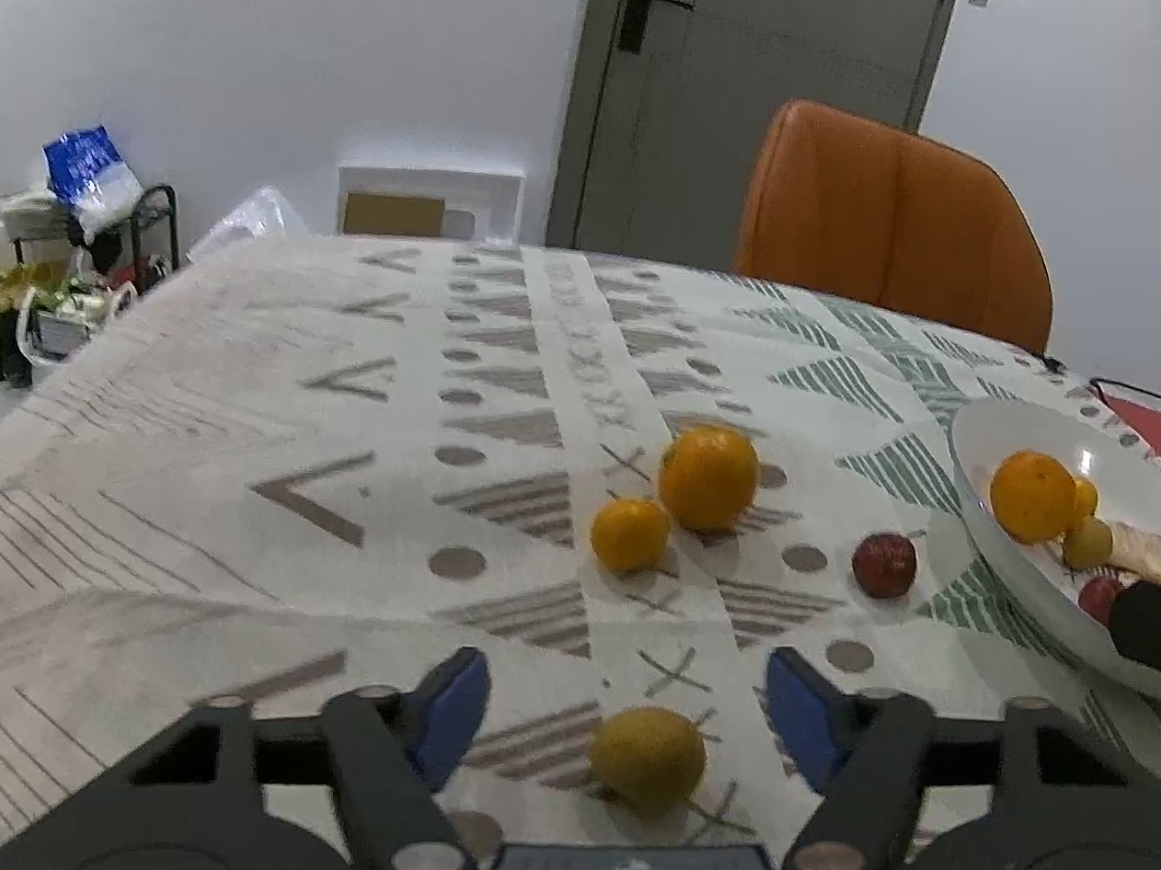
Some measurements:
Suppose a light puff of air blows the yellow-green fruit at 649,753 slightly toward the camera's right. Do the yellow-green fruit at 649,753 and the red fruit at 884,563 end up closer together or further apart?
closer together
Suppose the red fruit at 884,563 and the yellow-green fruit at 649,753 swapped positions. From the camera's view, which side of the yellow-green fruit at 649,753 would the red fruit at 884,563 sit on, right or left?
left
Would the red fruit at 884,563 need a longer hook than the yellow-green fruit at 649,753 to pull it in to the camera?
yes
